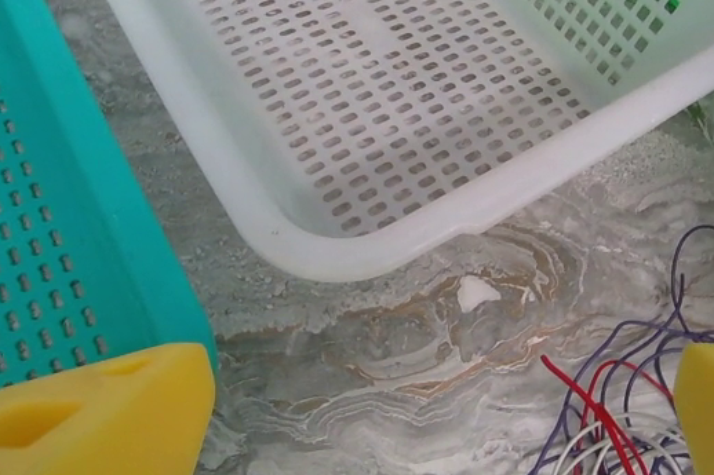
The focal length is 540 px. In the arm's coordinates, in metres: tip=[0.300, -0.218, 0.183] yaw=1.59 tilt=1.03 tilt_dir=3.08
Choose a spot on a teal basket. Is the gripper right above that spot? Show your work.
Teal basket: pixel (87, 281)
Spot straight below the gripper: (392, 462)
Gap right in the image ≈ -0.146 m
Gap up in the image ≈ 0.070 m
Image right, in the arm's axes = (cos(yaw), sin(yaw)) = (cos(1.59), sin(1.59)) = (-0.019, 1.000)
Image up, in the arm's axes = (-sin(yaw), cos(yaw)) = (-1.000, -0.019)
Move = gap right × image right + gap up × image up = -0.146 × (-0.019, 1.000) + 0.070 × (-1.000, -0.019) = (-0.067, -0.147) m
New position = tip + move = (0.300, -0.218) + (-0.067, -0.147) = (0.233, -0.365) m
Distance to move = √((-0.067)² + (-0.147)²) = 0.162 m
Lined up (within 0.02 m)? 0.162 ≥ 0.02, so no
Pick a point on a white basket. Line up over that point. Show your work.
White basket: pixel (393, 36)
Spot straight below the gripper: (392, 462)
Gap right in the image ≈ -0.012 m
Gap up in the image ≈ 0.239 m
Image right, in the arm's axes = (cos(yaw), sin(yaw)) = (cos(1.59), sin(1.59)) = (-0.019, 1.000)
Image up, in the arm's axes = (-sin(yaw), cos(yaw)) = (-1.000, -0.019)
Move = gap right × image right + gap up × image up = -0.012 × (-0.019, 1.000) + 0.239 × (-1.000, -0.019) = (-0.239, -0.017) m
New position = tip + move = (0.300, -0.218) + (-0.239, -0.017) = (0.061, -0.235) m
Distance to move = √((-0.239)² + (-0.017)²) = 0.240 m
Lined up already (within 0.02 m)? 0.240 ≥ 0.02, so no
